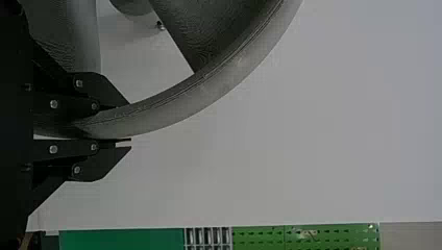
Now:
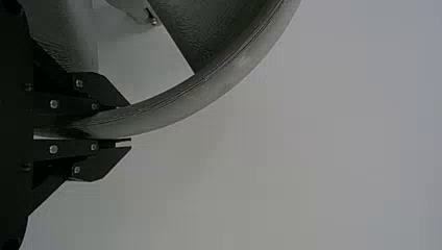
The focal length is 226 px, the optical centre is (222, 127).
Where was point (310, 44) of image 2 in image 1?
[290, 47]
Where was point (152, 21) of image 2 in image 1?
[160, 27]
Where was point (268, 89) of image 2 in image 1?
[254, 85]
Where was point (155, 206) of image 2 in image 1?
[164, 180]
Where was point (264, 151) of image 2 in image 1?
[250, 136]
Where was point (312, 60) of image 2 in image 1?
[291, 61]
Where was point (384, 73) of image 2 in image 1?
[351, 72]
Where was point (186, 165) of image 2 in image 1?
[187, 147]
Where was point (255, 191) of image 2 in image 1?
[243, 168]
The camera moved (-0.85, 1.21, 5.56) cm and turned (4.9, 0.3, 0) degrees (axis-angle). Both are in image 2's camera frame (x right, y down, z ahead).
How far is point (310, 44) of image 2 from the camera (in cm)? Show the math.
Same point in image 1: (290, 47)
Lens distortion: small
Corrected for the turn = (290, 47) rotated by (-4.9, -0.3, 0) degrees = (287, 68)
Disparity in y = 68 - 44 = 24 px
Pixels from centre = 68 - 127 = -59 px
Depth = (focal length * move down - pixels from centre * move ahead) / disparity = (226 * 1.21 - (-59) * 5.56) / 24 = (273.46 - (-328.04)) / 24 = 601.5 / 24 = 25.1 cm
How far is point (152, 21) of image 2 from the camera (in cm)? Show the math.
Same point in image 1: (160, 27)
Lens distortion: small
Corrected for the turn = (160, 27) rotated by (-4.9, -0.3, 0) degrees = (161, 49)
Disparity in y = 49 - 21 = 28 px
Pixels from centre = 49 - 127 = -78 px
Depth = (focal length * move down - pixels from centre * move ahead) / disparity = (226 * 1.21 - (-78) * 5.56) / 28 = (273.46 - (-433.68)) / 28 = 707.14 / 28 = 25.3 cm
